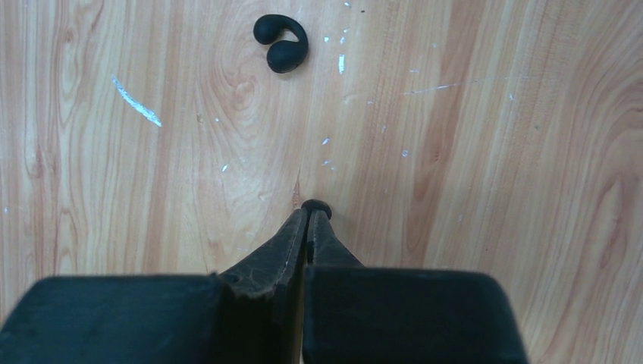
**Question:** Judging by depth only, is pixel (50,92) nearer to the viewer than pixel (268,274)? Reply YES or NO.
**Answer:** NO

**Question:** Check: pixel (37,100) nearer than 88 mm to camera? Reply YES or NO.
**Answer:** NO

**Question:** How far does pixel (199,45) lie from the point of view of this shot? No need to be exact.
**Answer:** roughly 160 mm

